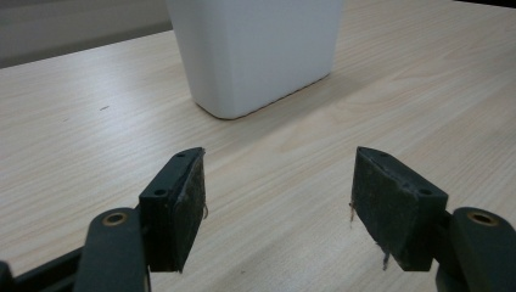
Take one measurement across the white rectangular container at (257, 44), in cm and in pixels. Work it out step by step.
Actual size ≈ 14.2 cm
Edge pixels: (181, 59), (332, 59)
Size in pixels = 332 − 181 = 151 px
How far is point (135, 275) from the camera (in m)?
0.049
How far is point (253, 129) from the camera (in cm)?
20.4
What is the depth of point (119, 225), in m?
0.064
